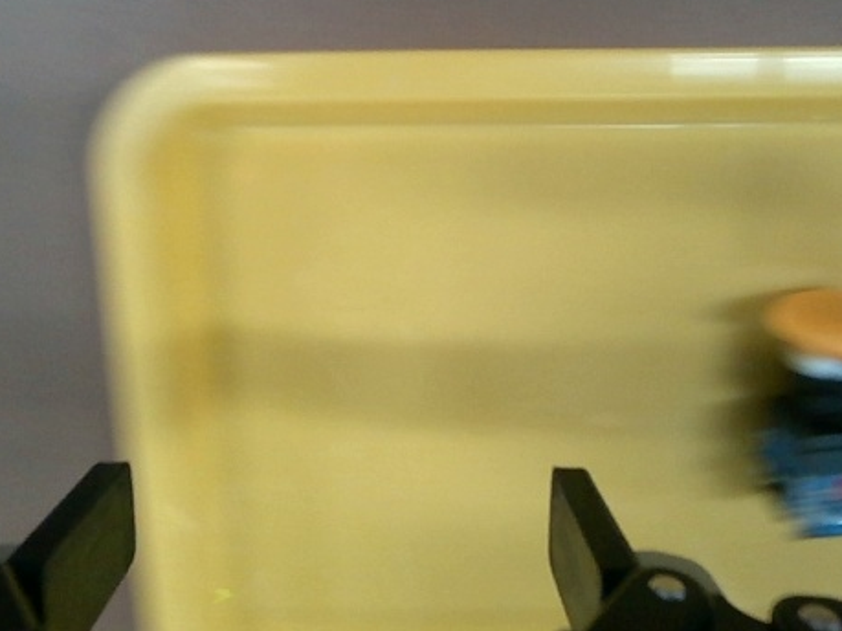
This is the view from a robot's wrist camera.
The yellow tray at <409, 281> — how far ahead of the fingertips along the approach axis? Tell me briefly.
About 9.1 cm, forward only.
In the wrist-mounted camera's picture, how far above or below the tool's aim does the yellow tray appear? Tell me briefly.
Shift 3.0 cm up to line up.
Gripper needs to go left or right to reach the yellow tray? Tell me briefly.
right
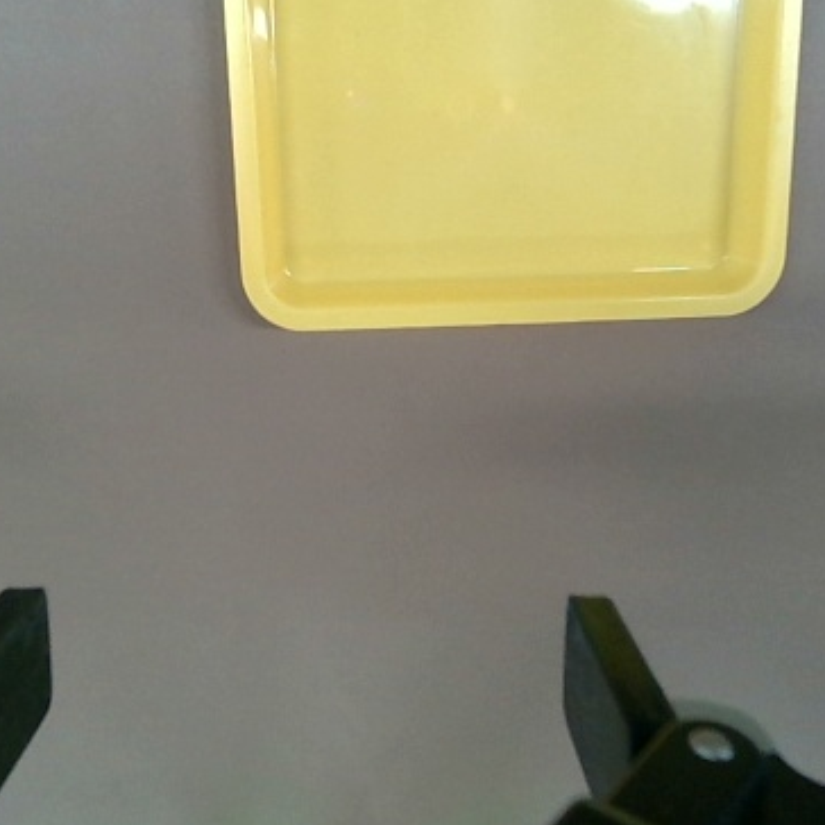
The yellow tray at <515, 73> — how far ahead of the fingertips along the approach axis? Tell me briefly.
About 39.3 cm, forward only.
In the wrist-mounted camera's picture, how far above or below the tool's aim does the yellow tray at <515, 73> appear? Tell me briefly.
Shift 14.9 cm up to line up.
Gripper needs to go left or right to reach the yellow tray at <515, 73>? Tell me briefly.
right
